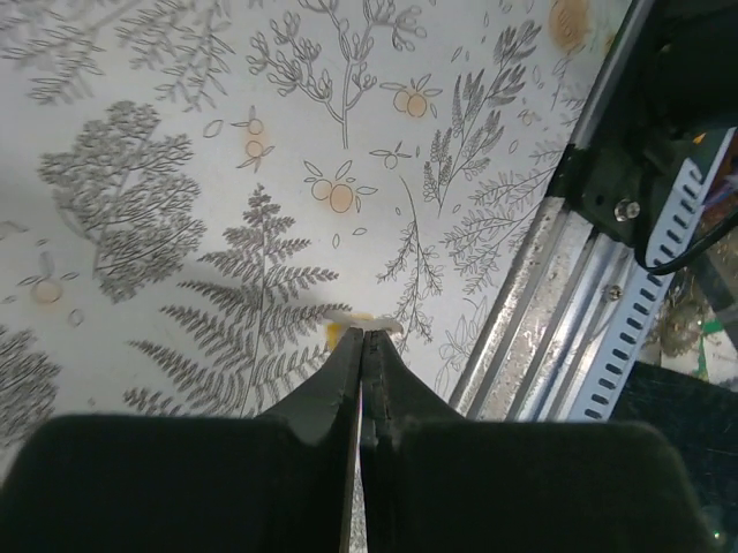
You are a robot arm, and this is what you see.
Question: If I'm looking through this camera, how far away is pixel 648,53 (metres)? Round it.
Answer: 0.26

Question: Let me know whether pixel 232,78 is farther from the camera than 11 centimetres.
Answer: Yes

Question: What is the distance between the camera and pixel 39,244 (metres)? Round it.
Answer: 0.16

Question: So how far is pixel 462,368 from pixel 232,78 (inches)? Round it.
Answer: 7

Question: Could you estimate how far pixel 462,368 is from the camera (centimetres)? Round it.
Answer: 25

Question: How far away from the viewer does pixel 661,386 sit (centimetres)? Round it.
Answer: 33

